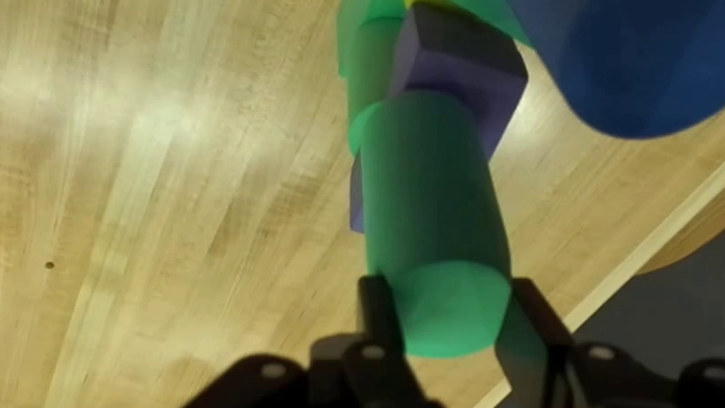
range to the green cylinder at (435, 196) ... 0.167 meters.
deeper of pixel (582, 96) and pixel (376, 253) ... Pixel (376, 253).
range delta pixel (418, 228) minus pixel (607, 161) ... -0.309 meters.
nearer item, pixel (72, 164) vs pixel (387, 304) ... Pixel (387, 304).
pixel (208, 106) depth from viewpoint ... 0.431 meters.
